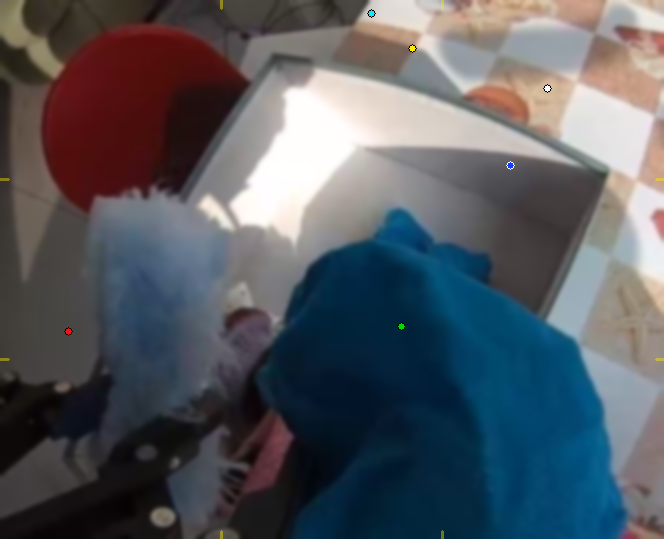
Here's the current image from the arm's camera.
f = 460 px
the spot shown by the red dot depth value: 116 cm.
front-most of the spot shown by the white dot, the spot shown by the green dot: The spot shown by the green dot.
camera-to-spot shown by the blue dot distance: 24 cm.
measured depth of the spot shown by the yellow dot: 35 cm.
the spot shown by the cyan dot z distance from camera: 38 cm.
